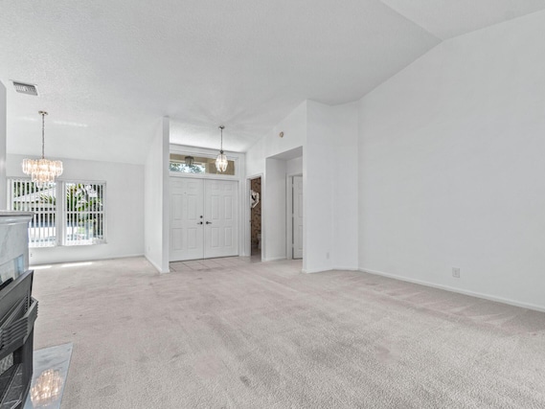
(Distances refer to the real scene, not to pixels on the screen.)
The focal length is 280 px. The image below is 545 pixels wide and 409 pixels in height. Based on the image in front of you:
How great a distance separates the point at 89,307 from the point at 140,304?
0.57 metres

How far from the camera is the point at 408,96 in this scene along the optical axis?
4.64 metres

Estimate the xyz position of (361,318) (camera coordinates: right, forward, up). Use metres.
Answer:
(0.96, 2.99, -1.22)

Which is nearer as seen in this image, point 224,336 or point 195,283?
point 224,336

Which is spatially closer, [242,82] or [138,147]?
[242,82]

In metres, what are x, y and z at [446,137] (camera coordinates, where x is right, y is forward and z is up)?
(2.59, 4.11, 1.00)

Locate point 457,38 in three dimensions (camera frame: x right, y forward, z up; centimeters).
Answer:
(264, 395, 236)

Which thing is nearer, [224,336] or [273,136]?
[224,336]

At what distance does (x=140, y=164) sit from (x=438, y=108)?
6934 mm

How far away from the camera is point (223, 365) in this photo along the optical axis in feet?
6.86

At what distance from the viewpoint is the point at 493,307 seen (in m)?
3.31

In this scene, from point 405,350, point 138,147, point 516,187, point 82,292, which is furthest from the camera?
point 138,147

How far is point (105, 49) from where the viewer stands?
3.44 meters

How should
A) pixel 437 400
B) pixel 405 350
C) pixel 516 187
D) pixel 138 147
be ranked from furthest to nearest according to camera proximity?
pixel 138 147 > pixel 516 187 > pixel 405 350 > pixel 437 400

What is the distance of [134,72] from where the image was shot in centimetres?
393

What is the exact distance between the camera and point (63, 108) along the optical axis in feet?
15.5

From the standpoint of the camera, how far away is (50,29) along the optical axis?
3.08 m

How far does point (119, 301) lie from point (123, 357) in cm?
168

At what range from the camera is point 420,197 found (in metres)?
4.45

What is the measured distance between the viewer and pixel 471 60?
381 centimetres

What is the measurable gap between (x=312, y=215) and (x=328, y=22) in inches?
120

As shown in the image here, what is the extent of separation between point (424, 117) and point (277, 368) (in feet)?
13.9

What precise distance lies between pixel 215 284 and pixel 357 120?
13.3 ft
